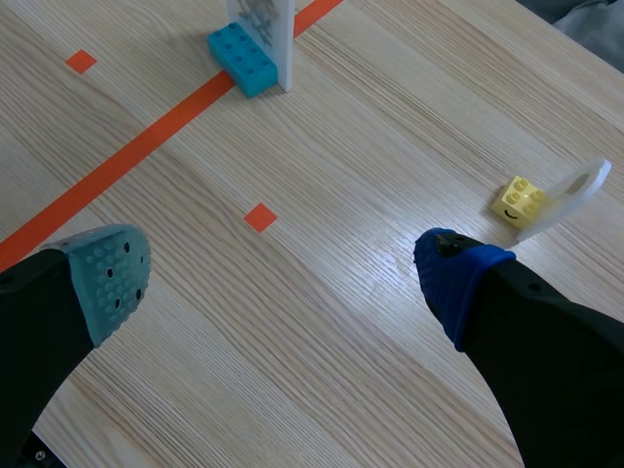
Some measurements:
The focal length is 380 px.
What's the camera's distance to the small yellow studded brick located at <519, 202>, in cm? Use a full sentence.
In this image, the depth of the small yellow studded brick located at <519, 202> is roughly 33.5 cm.
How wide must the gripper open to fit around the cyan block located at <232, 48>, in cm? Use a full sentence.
Edge to edge, the cyan block located at <232, 48> spans 3.4 cm.
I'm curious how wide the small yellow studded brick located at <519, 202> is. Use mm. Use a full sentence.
The small yellow studded brick located at <519, 202> is approximately 36 mm in width.
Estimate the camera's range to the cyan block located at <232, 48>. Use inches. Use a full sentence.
In camera coordinates, the cyan block located at <232, 48> has a depth of 13.3 in.
